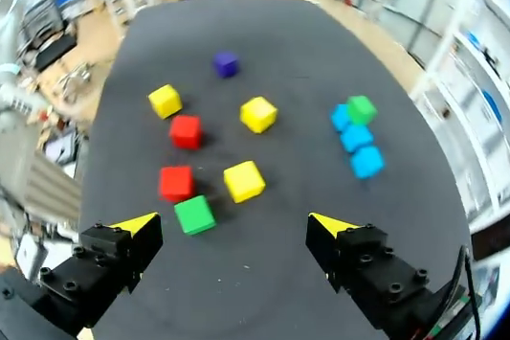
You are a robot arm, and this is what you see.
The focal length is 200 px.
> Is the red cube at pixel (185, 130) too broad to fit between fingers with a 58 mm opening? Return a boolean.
false
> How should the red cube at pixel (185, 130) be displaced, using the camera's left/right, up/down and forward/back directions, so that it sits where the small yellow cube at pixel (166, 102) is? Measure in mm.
left: 36 / up: 41 / forward: 25
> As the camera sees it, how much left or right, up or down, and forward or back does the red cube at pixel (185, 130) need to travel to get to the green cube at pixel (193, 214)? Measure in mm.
right: 21 / down: 81 / back: 50
